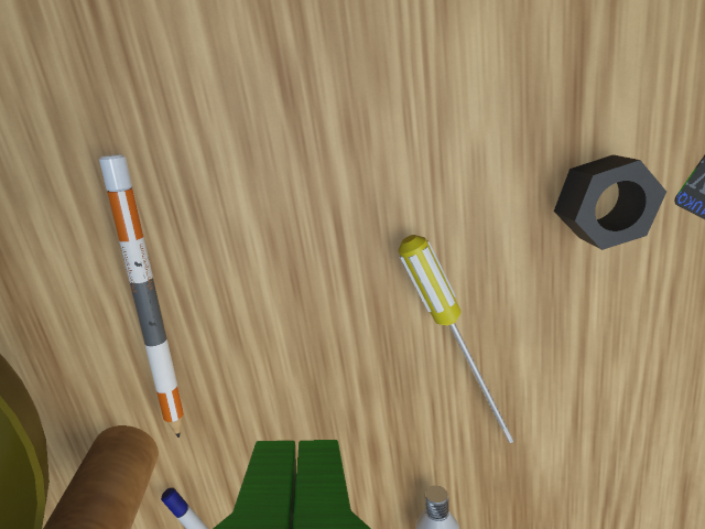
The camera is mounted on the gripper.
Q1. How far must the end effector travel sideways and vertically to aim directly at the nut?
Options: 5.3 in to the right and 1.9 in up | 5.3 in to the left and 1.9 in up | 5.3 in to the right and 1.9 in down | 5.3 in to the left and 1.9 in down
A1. 5.3 in to the right and 1.9 in up

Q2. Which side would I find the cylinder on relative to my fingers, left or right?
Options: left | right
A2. left

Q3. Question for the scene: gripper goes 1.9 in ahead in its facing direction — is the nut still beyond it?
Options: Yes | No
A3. Yes

